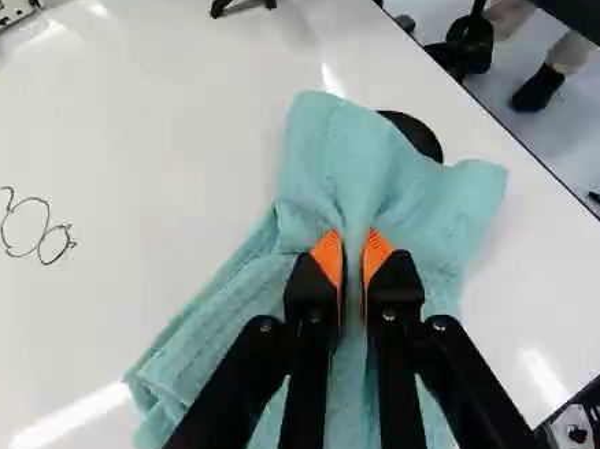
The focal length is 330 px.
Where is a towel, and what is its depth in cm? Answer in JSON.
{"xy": [436, 214], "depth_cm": 20.8}
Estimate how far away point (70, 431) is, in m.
0.177
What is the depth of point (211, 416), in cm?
9.2
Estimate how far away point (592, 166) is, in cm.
111.4
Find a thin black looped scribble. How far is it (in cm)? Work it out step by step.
Location: (50, 227)
Endpoints: (30, 253), (43, 198)
Span in pixels = sqrt((43 - 30)^2 + (253 - 198)^2) = 57 px
Physical span ≈ 4.2 cm
Distance from the camera = focal length * physical span / span in pixels = 330 * 4.2 / 57 = 24.3 cm
